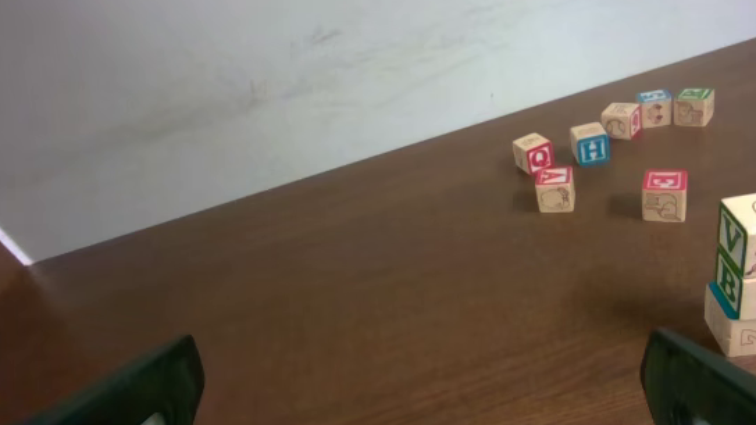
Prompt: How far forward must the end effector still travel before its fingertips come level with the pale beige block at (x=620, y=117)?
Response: 38.9 cm.

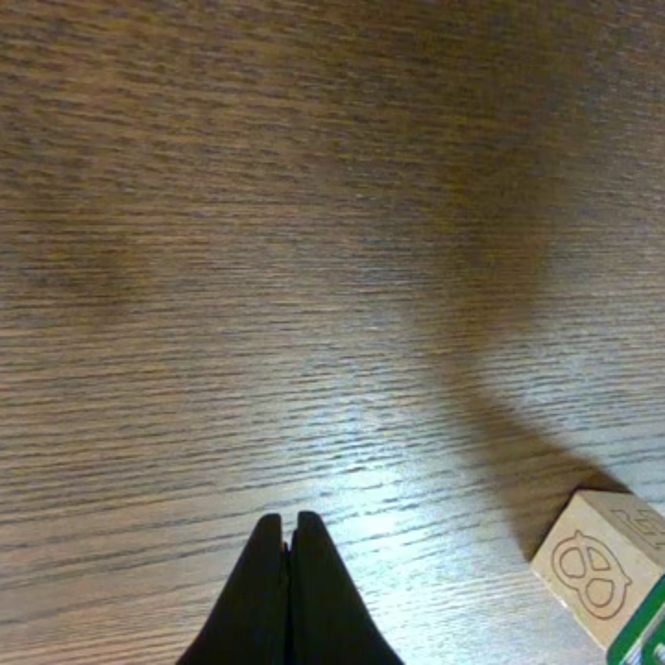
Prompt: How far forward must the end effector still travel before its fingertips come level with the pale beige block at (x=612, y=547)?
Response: 5.0 cm.

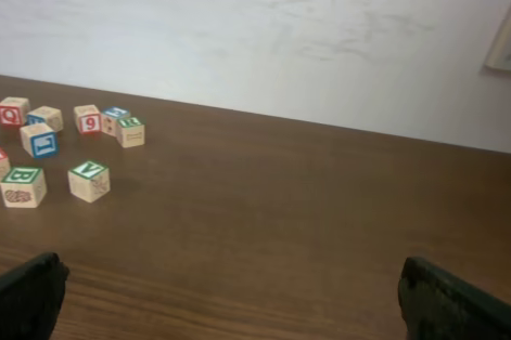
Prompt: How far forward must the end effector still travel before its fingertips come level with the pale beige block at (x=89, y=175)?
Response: 24.5 cm.

